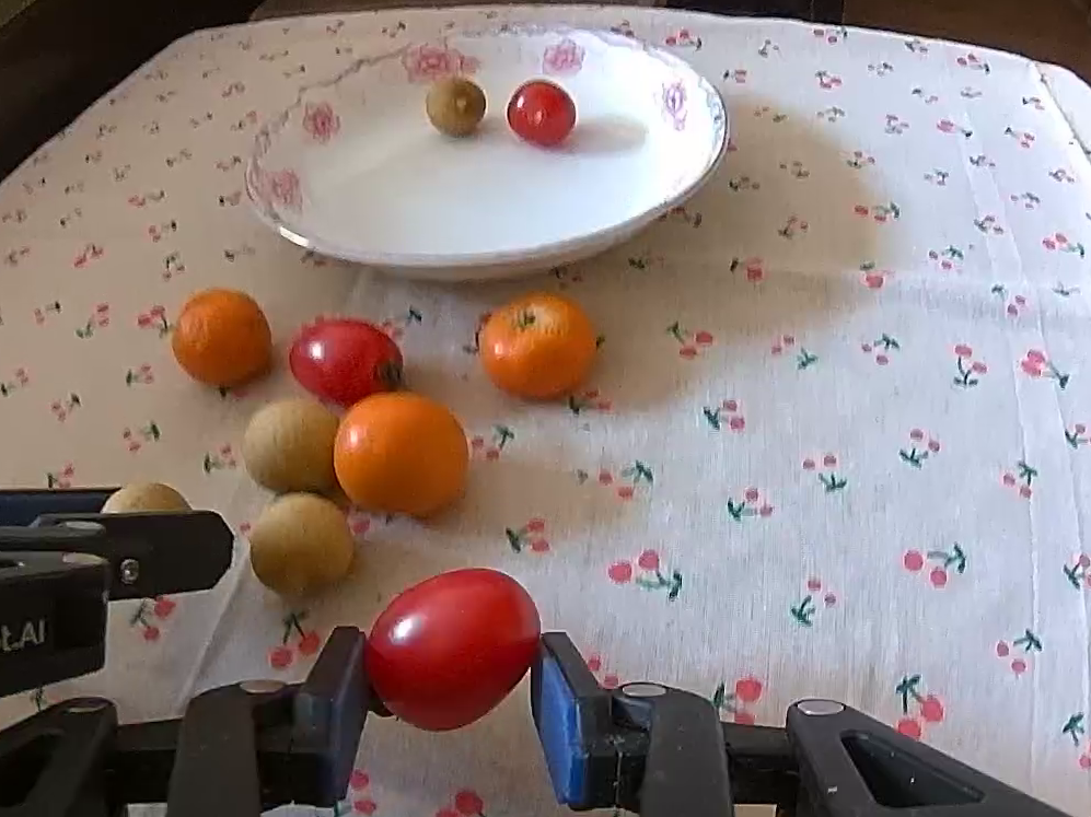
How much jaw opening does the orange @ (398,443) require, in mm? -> Looks like 36 mm.
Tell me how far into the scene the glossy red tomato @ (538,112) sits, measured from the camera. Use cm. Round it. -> 31 cm from the camera.
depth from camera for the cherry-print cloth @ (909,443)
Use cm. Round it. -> About 21 cm.
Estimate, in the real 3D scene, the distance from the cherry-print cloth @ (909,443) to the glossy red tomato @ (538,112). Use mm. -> Just about 194 mm.
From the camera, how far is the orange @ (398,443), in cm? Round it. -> I'd say 21 cm.
